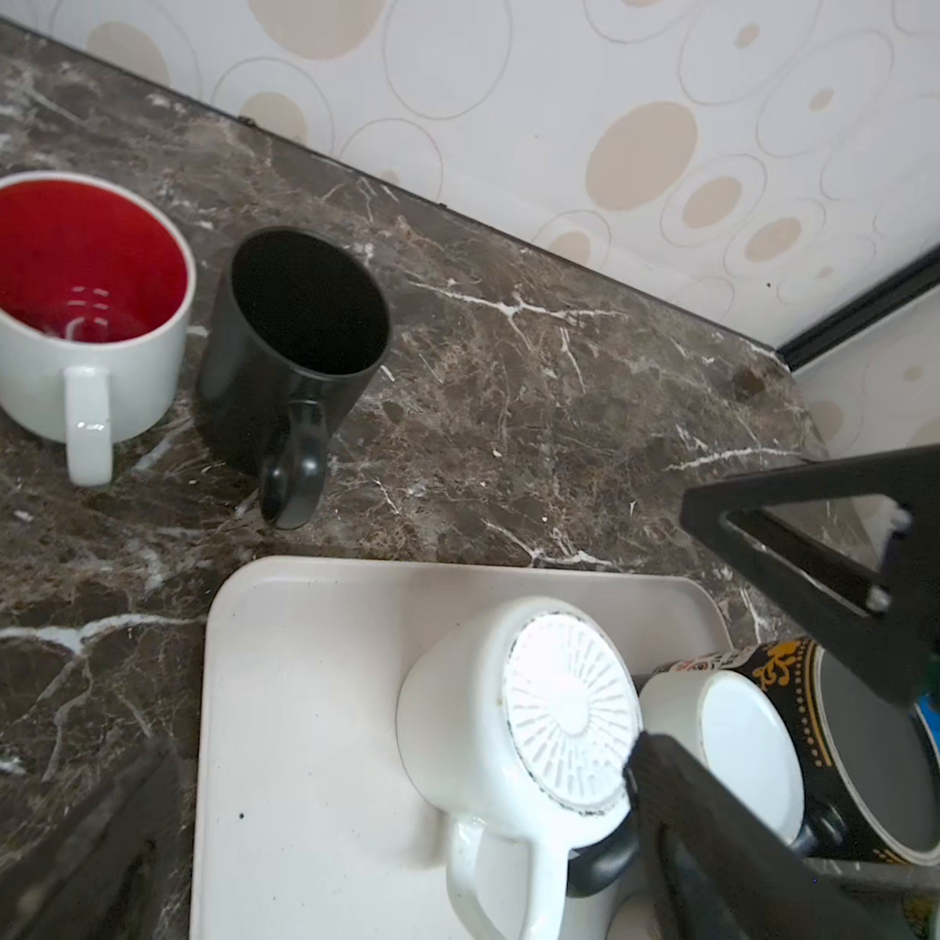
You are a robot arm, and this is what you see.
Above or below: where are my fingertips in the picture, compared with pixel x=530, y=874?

Above

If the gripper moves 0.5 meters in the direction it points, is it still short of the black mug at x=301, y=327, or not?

No

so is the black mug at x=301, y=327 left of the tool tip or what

Yes

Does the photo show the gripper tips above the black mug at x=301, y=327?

No

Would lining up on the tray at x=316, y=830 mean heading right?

No

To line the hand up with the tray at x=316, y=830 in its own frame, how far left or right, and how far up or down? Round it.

Left: 0.04 meters, then down: 0.15 meters

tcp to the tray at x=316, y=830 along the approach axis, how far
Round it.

0.08 meters

